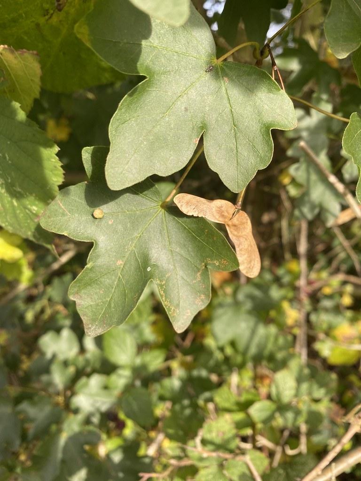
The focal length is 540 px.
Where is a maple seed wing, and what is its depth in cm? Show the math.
Pixel: (244, 244)
Edge pixels: (237, 214), (253, 277)
Apparent size = sqrt((253 - 237)**2 + (277 - 214)**2) = 65 px
Physical size ~ 2.6 cm
Depth = focal length * physical size / apparent size = 540 * 2.6 / 65 = 21.6 cm
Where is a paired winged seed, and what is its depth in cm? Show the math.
Pixel: (232, 226)
Edge pixels: (178, 194), (260, 260)
Apparent size = sqrt((260 - 178)**2 + (260 - 194)**2) = 105 px
Physical size ~ 4.2 cm
Depth = focal length * physical size / apparent size = 540 * 4.2 / 105 = 21.6 cm
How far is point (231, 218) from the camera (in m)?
0.215
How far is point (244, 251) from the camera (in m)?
0.215
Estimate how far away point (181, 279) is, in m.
0.221
